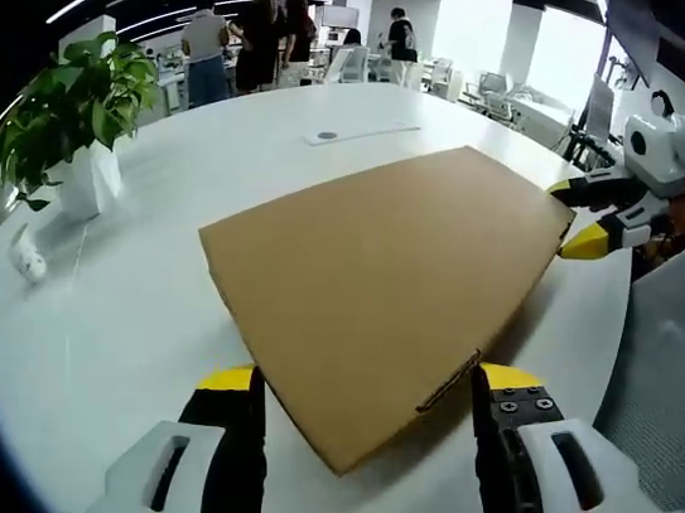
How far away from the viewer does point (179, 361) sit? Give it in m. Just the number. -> 0.182
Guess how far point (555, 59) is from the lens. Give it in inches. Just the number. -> 95.9
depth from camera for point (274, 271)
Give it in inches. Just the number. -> 5.1
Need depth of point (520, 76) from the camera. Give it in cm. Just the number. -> 311.4
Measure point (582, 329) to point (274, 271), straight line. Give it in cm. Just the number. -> 31.7
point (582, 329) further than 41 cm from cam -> no
